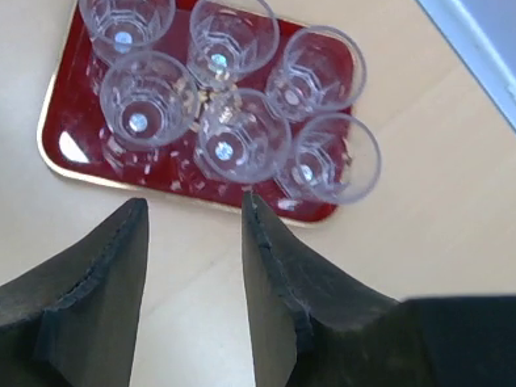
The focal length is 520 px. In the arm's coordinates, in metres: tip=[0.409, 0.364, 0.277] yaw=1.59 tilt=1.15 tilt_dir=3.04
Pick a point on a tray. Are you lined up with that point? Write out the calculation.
Tray: pixel (76, 147)
Where the gripper would land if it went straight down: (126, 251)
Gap right in the image ≈ -0.039 m
Gap up in the image ≈ 0.074 m
Image right, in the arm's axes = (cos(yaw), sin(yaw)) = (cos(1.59), sin(1.59)) = (-0.019, 1.000)
Image up, in the arm's axes = (-sin(yaw), cos(yaw)) = (-1.000, -0.019)
Move = gap right × image right + gap up × image up = -0.039 × (-0.019, 1.000) + 0.074 × (-1.000, -0.019) = (-0.073, -0.040) m
Goal = tip + move = (0.409, 0.364) + (-0.073, -0.040) = (0.336, 0.324) m
Distance to move = √((-0.073)² + (-0.040)²) = 0.083 m
Lined up (within 0.02 m)? 0.083 ≥ 0.02, so no
